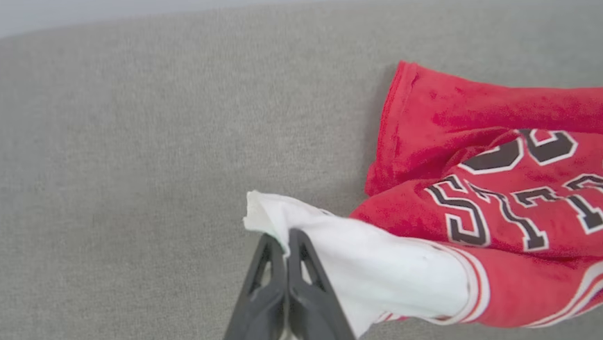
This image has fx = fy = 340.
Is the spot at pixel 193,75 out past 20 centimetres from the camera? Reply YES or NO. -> YES
